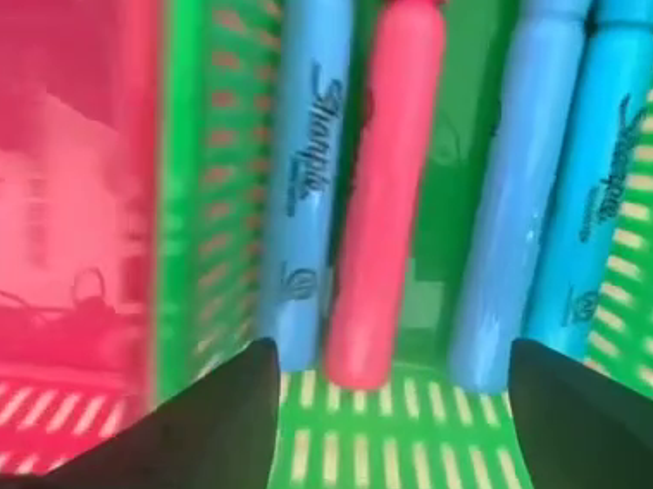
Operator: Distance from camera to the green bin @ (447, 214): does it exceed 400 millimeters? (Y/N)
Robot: N
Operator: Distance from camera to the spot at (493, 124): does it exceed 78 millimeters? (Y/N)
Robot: Y
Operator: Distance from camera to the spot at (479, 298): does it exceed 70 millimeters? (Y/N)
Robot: Y
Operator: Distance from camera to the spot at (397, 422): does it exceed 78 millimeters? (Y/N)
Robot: Y
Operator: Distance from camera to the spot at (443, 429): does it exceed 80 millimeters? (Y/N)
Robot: Y
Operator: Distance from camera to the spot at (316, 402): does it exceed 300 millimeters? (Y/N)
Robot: N
